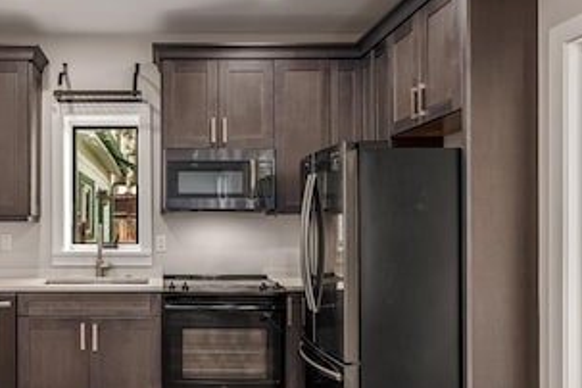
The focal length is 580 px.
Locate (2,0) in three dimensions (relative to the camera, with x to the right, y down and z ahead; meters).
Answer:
(-1.81, -1.23, 3.46)

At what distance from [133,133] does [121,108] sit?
20 cm

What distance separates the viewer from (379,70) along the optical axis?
3.94 meters

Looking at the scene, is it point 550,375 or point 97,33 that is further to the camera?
point 97,33

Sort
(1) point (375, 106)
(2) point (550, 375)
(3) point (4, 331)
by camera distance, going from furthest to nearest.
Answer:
(1) point (375, 106)
(3) point (4, 331)
(2) point (550, 375)

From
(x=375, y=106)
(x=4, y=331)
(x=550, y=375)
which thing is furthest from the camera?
(x=375, y=106)

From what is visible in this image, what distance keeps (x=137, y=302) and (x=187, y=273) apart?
0.67 metres

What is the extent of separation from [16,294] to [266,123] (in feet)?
6.72

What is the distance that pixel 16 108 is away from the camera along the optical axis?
3756mm

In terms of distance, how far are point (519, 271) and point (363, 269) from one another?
2.19 feet

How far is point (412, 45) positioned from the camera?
338 centimetres

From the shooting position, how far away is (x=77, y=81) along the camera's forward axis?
420 centimetres

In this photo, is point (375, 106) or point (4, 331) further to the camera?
point (375, 106)

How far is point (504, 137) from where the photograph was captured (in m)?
2.86

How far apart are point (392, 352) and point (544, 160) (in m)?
1.06

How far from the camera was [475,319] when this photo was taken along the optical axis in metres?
2.79

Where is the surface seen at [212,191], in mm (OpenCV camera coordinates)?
(-558, -19, 4005)

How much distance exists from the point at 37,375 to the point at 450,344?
2.45m

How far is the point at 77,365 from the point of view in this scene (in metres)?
3.50

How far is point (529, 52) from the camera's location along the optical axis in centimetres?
289

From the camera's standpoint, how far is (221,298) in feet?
12.0

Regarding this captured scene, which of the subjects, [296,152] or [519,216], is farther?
[296,152]

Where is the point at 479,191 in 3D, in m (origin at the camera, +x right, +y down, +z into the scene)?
(0.80, 0.00, 2.83)
